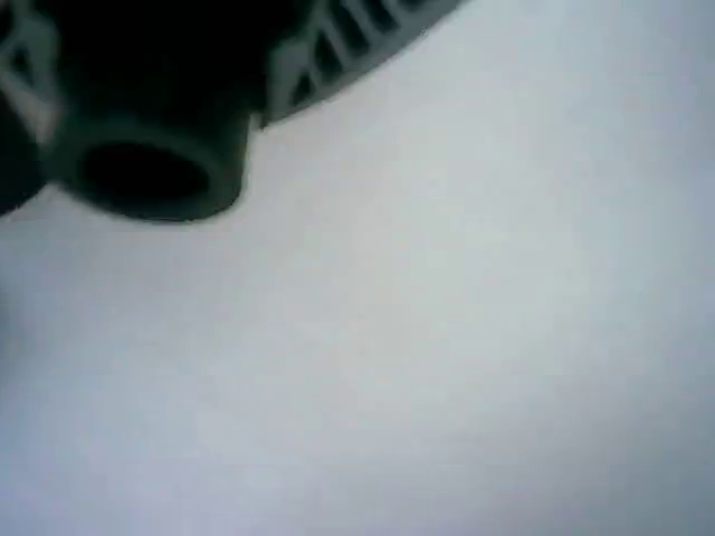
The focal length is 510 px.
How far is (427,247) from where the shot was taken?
0.249 meters

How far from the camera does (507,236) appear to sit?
0.806ft

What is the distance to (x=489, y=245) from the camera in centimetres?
24.6

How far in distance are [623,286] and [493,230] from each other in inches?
2.55

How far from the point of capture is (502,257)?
0.807 feet

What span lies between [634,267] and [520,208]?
5.9 centimetres

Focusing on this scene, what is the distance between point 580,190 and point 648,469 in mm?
122

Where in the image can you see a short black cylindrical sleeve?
(144, 169)

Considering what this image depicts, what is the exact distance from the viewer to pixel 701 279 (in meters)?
0.236

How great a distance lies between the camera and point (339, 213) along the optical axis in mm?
256

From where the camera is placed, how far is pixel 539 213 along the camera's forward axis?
0.797 feet

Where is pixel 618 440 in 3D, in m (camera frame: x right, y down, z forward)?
(0.106, 0.072, 0.202)

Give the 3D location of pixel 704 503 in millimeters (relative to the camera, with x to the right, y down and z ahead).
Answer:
(132, 91, 188)

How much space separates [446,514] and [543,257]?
0.124 metres

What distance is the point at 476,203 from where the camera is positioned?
246mm
